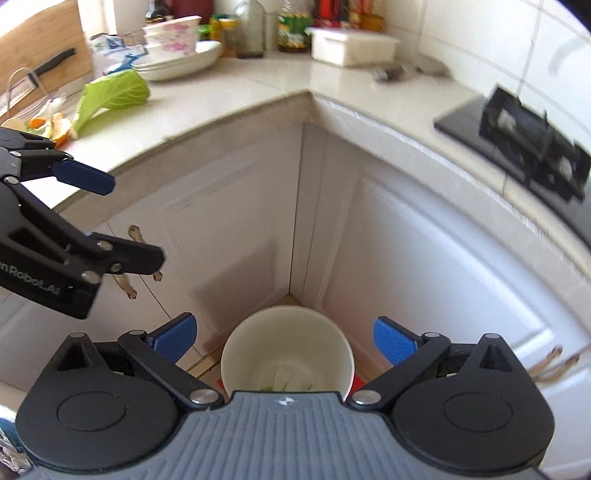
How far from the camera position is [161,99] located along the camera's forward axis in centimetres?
33.8

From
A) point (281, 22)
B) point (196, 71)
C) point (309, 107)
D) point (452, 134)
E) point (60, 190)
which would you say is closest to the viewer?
point (60, 190)

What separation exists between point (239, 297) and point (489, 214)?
2.082ft

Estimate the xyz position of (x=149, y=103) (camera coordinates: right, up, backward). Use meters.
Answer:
(-0.205, 0.224, -0.330)

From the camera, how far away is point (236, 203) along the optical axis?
497 millimetres

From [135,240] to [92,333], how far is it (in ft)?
0.714

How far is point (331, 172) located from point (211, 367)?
76.2 centimetres

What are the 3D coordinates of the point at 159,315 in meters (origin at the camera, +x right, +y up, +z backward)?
(-0.271, -0.132, -0.534)

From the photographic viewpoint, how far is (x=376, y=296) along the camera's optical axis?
1.967 ft

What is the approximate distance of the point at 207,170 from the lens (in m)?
0.398

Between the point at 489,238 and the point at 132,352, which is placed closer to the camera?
the point at 132,352

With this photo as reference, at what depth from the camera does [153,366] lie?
0.065 m

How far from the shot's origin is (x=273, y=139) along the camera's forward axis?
45.2 cm

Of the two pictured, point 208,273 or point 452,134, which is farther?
point 208,273

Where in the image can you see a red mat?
(358, 382)

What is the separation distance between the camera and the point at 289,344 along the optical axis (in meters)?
0.643

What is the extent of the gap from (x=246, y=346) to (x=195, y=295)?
15.9cm

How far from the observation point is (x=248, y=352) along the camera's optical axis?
58.7 cm
